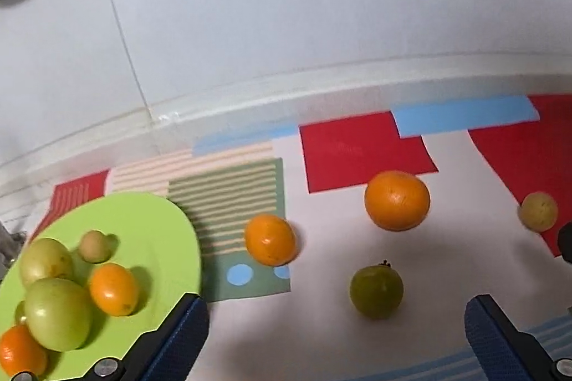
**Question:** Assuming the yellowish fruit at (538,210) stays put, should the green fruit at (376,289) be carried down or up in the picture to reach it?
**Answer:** up

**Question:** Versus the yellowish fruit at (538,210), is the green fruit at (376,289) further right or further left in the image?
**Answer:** left

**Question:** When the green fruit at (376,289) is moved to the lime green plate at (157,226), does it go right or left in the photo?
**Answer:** left

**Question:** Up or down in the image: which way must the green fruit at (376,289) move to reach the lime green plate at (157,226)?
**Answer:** up

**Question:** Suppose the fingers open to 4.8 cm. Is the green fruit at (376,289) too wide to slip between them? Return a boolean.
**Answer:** false

